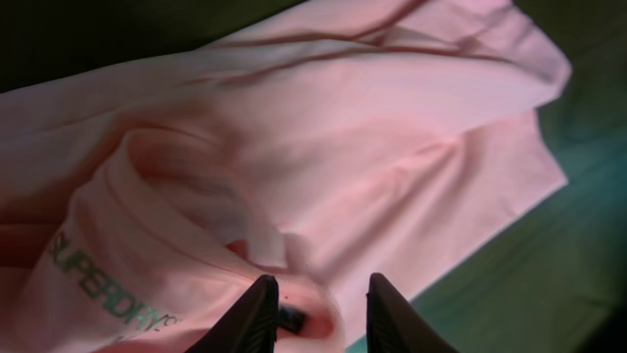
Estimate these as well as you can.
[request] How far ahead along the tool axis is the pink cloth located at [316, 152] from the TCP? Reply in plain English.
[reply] About 8.5 centimeters along the axis.
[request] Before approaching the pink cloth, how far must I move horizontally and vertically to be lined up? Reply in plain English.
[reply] Translate 0.1 centimeters right and 1.0 centimeters up.
